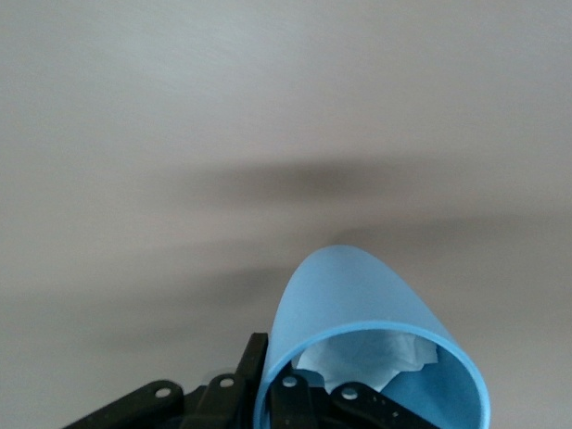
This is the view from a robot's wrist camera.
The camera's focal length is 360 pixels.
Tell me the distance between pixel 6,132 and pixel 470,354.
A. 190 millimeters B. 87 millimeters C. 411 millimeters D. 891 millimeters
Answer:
C
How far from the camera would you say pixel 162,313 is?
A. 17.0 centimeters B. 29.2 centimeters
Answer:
B
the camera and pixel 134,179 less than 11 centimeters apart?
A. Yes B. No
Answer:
B
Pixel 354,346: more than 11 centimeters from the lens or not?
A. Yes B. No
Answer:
A
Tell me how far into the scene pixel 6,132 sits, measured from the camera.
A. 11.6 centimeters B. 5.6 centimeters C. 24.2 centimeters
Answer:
C
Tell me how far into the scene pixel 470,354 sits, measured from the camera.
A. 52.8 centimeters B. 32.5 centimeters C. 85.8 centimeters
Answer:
B
